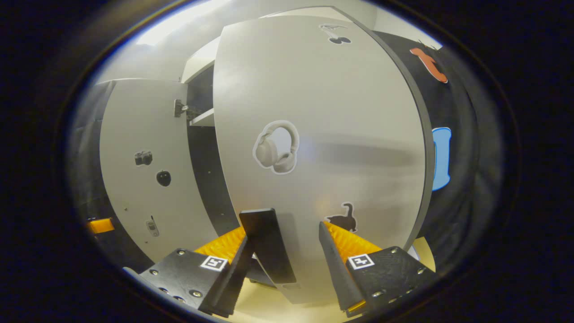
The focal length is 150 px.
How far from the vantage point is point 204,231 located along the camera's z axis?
1.135ft

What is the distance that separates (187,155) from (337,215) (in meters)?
0.405

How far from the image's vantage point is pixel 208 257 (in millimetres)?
65

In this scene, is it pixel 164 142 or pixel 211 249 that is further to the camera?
pixel 164 142

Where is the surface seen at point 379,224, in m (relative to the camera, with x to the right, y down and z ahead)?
(0.114, 0.084, 0.139)

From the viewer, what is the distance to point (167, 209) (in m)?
0.254

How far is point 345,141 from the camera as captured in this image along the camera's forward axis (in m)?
0.138

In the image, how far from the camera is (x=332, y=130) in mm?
140

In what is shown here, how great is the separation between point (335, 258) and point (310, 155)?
0.111 meters

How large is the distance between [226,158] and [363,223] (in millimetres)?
191

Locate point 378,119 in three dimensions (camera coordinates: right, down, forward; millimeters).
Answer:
(98, -56, 126)

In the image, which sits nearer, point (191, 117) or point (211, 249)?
point (211, 249)

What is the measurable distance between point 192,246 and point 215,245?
1.139 feet

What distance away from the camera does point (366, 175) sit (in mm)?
137

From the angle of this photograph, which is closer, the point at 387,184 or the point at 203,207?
the point at 387,184

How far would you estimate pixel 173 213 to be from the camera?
0.267m

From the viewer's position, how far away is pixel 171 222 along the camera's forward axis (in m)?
0.251

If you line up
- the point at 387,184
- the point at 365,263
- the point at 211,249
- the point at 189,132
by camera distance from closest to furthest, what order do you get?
the point at 365,263 → the point at 211,249 → the point at 387,184 → the point at 189,132

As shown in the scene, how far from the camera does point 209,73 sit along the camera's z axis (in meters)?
0.303

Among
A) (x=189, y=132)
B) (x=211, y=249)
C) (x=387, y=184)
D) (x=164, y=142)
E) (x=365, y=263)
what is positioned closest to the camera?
(x=365, y=263)

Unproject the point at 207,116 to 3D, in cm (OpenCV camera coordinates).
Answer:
(-21.2, -14.6, 32.1)

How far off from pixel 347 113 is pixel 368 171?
0.241ft

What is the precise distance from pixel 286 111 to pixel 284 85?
3.9 cm
